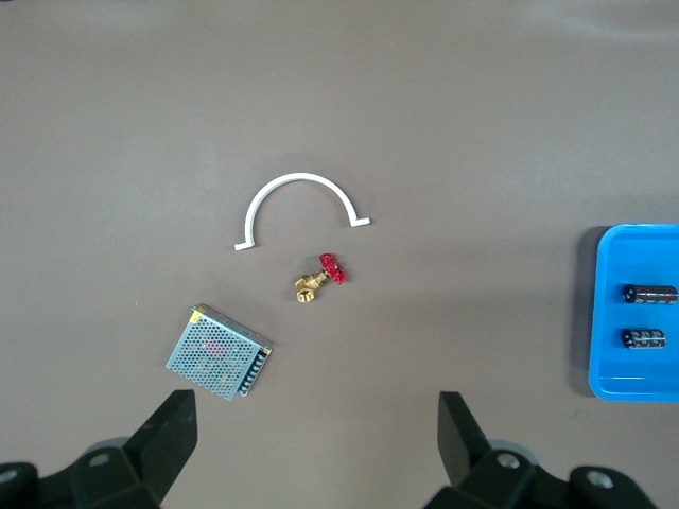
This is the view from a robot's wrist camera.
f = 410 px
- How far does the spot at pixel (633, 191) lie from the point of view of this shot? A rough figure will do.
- 61 centimeters.
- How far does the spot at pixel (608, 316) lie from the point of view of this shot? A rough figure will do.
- 62 centimeters.
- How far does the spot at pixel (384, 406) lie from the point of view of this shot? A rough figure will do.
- 64 centimeters.
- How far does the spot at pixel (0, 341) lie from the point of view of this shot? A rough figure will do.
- 64 centimeters.
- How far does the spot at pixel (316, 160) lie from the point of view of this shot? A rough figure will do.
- 61 centimeters.
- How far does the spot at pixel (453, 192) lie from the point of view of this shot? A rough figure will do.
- 61 centimeters.
